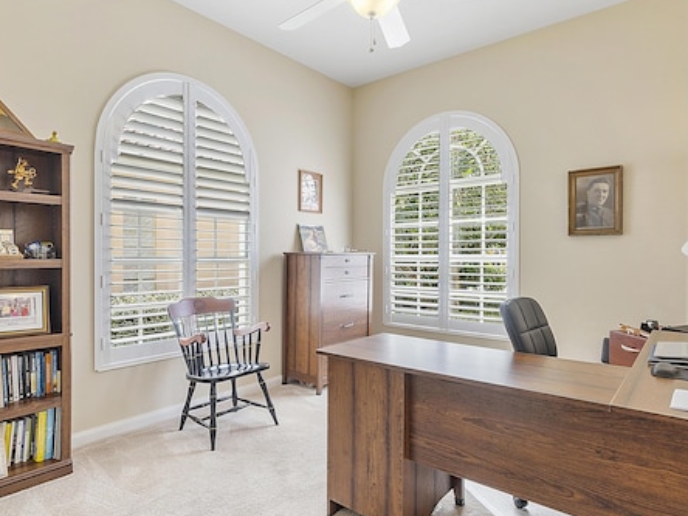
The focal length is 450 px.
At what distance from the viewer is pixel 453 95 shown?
13.9 ft

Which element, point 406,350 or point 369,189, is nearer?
point 406,350

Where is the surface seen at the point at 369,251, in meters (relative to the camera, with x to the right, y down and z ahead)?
(0.26, -0.06, 4.73)

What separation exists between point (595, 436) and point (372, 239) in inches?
138

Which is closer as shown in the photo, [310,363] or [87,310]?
[87,310]

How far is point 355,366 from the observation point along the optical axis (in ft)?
6.50

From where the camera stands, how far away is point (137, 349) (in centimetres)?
309

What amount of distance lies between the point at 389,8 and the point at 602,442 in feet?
6.35

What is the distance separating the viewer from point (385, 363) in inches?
72.7

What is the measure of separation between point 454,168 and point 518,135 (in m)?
0.62

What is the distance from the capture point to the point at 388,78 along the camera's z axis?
472 cm

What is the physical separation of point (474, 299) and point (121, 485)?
10.0 ft

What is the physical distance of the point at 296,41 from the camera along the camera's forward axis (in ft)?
12.7

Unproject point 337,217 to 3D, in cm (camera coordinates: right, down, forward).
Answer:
(-8, -43, 481)

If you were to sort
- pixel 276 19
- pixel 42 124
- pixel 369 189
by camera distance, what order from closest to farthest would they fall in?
pixel 42 124 < pixel 276 19 < pixel 369 189

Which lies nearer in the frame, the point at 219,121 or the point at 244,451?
the point at 244,451

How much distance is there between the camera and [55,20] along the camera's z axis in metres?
2.67

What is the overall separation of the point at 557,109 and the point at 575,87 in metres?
0.19

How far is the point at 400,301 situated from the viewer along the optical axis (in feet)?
15.3

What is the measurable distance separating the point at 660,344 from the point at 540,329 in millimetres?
526

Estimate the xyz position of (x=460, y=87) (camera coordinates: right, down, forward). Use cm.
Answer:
(107, -156, 419)

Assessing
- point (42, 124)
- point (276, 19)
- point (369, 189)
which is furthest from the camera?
point (369, 189)

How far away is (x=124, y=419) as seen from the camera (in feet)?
9.90
